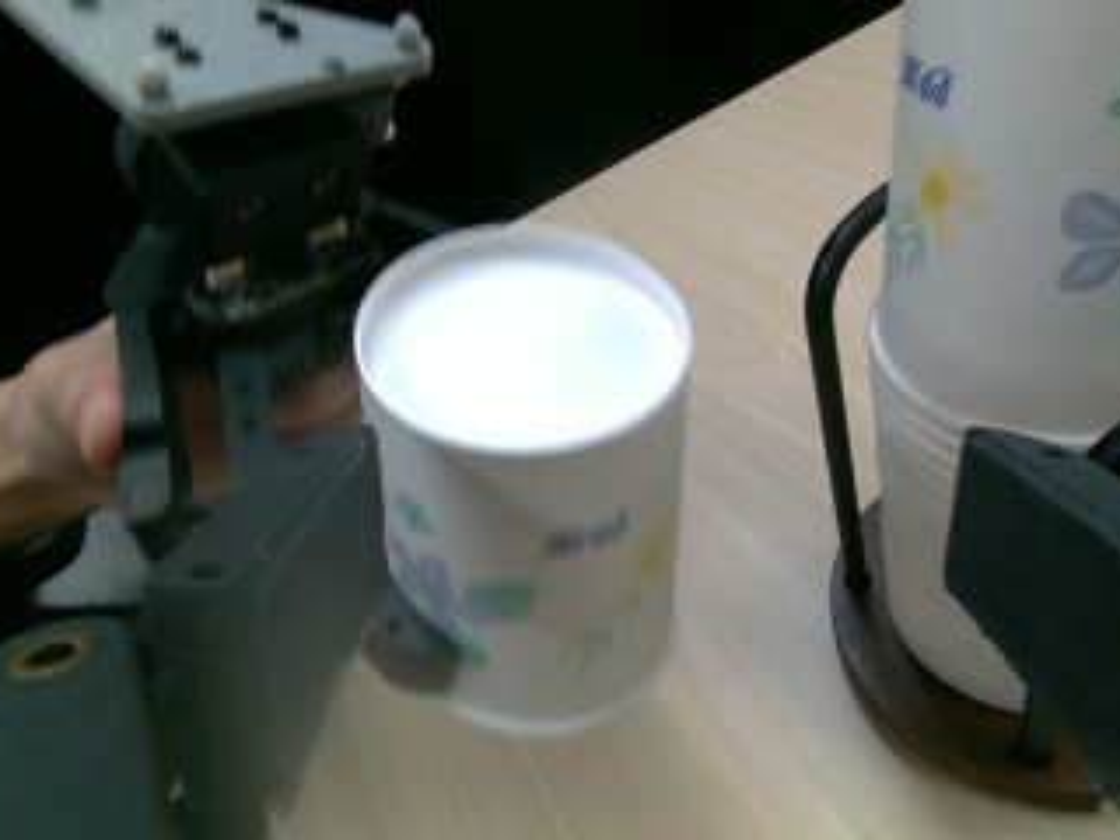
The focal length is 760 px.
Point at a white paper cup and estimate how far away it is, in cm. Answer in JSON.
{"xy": [523, 327], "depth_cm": 12.6}
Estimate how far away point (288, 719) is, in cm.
6.7
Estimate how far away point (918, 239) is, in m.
0.132
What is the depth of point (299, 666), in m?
0.070
